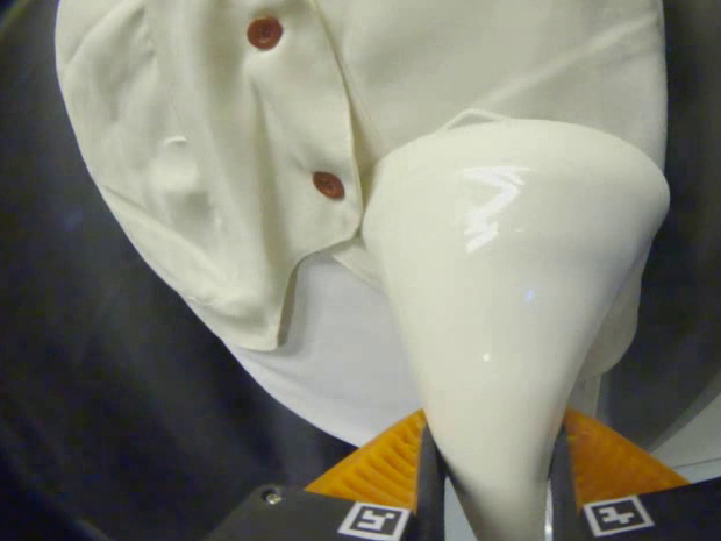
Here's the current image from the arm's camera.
[request] Could you estimate how far the surface at 616,460 is from the camera?
[reply] 7.6 cm
[request] i need the depth for the surface at 613,497
[reply] 6.1 cm
[request] Which lies at a shorter distance from the camera: the surface at 607,497 or the surface at 480,500?
[reply] the surface at 607,497
[request] The surface at 438,491 — depth?
[reply] 8.9 cm
